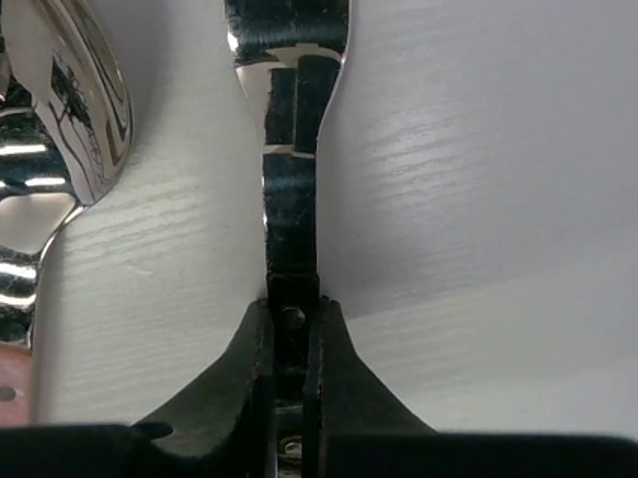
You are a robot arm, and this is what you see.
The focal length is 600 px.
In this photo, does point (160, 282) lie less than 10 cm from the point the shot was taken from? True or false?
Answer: false
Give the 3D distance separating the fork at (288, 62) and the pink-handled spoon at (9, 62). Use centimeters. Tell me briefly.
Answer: Going straight from the fork at (288, 62) to the pink-handled spoon at (9, 62) covers 4.8 cm.
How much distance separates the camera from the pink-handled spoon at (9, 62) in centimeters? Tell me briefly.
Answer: Seen from the camera, the pink-handled spoon at (9, 62) lies at a depth of 9.1 cm.
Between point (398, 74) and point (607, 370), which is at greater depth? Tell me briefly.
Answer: Given point (398, 74) and point (607, 370), the farther one from the lens is point (607, 370).
